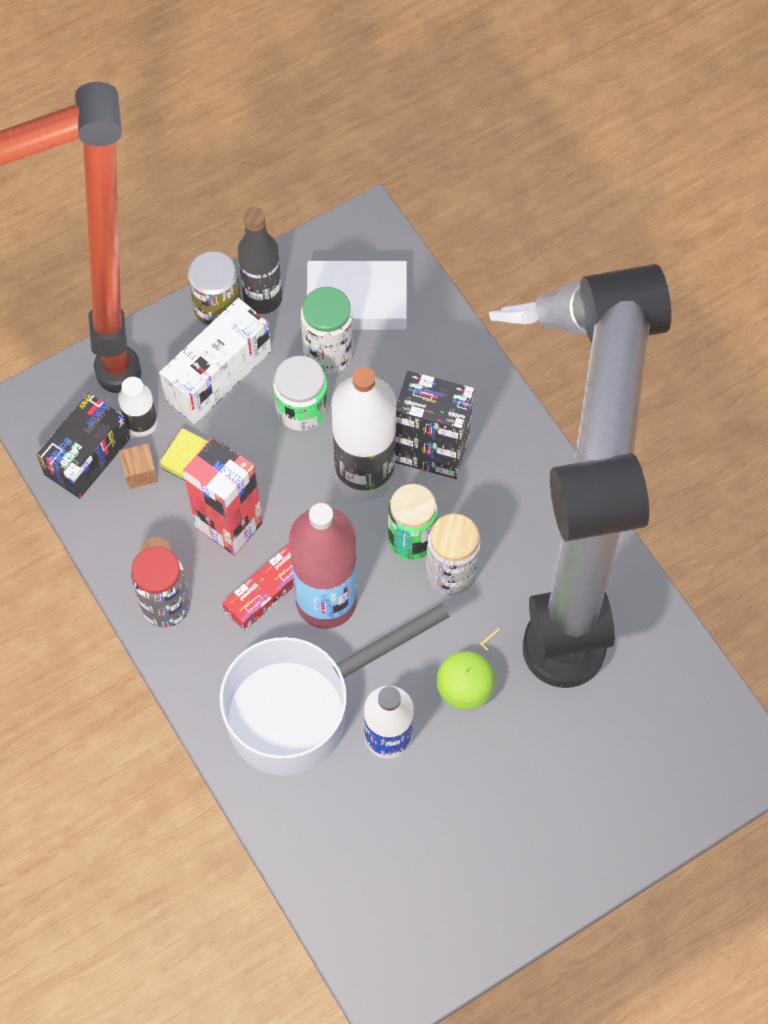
1. What is the depth value of the bottle at (x=324, y=566) (m)?
2.47
2. Of the two, the spot at pixel (x=296, y=195) and the box at (x=223, y=495), which is closest to the camera?
box at (x=223, y=495)
3. the depth at the jar at (x=300, y=393) (m)?
2.72
4. Quick one: the spot at pixel (x=435, y=233) nearer the lens than the spot at pixel (x=449, y=399)? Yes or no?
no
5. need distance the jar at (x=300, y=393) to the bottle at (x=324, y=566)
Measure in m.
0.35
